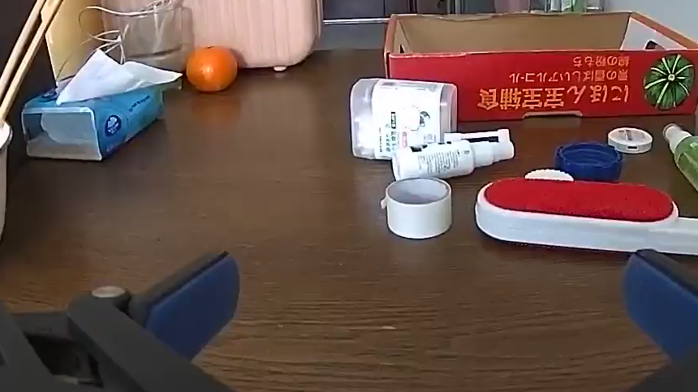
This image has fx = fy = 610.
Question: Width of the white tape roll near (417, 206) please. [millimeters]
Answer: Approx. 44 millimeters

Question: camera to the red-and-white lint brush near (639, 217) distance pls
[millimeters]
Answer: Approx. 356 millimeters

Question: How far from the white spray bottle near (448, 156) is the red-and-white lint brush near (639, 217) in millimeters?
Answer: Approx. 164 millimeters

Question: What's the depth of the tissue pack near (91, 115) in this frame in millimeters?
Answer: Approx. 499 millimeters

Question: Distance from camera: which is greater, the red cardboard box near (542, 85) or the blue lid near (588, 161)?
Answer: The red cardboard box

Question: Compare the depth of the white spray bottle near (448, 156) and the white tape roll near (417, 206); which is closer to the camera?
Answer: The white tape roll

